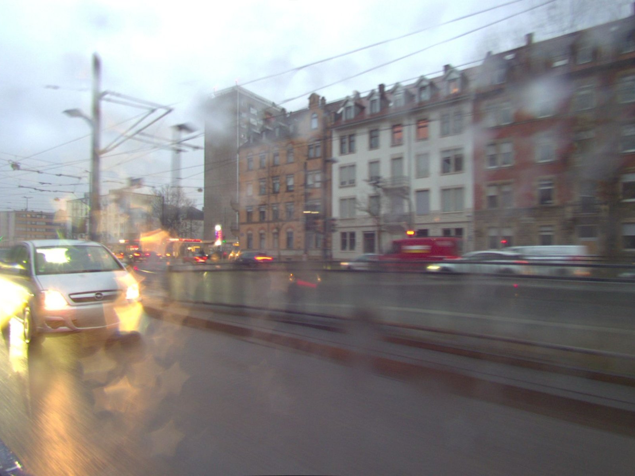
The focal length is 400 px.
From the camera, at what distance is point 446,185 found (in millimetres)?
37212

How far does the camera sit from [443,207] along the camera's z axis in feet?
123

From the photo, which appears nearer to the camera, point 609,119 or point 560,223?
point 609,119

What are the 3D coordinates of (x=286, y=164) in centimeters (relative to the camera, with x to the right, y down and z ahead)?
(-391, -887, 4896)

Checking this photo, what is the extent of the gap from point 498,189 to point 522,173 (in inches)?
84.6

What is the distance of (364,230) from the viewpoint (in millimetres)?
42145

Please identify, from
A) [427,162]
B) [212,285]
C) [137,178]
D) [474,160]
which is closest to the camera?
[212,285]

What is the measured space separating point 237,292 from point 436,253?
1595cm

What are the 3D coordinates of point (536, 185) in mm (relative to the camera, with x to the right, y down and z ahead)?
(17626, -4145, 33011)

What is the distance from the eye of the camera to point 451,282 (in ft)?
52.3

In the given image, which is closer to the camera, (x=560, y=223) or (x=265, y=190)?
(x=560, y=223)

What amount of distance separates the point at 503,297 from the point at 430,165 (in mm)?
35535

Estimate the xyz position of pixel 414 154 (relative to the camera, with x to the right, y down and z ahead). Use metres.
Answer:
(9.37, -7.88, 39.14)

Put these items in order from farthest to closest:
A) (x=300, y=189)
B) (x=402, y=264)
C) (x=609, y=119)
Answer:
(x=300, y=189)
(x=402, y=264)
(x=609, y=119)

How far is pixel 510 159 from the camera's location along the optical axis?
3948 centimetres

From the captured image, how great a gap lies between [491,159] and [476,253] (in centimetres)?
2609

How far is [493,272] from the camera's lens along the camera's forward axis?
1703cm

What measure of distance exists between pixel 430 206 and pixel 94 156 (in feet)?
100

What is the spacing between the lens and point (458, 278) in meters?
17.7

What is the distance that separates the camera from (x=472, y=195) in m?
35.9

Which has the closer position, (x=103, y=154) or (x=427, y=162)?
(x=103, y=154)

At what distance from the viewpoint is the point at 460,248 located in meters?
20.7

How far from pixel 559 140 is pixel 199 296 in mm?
32983
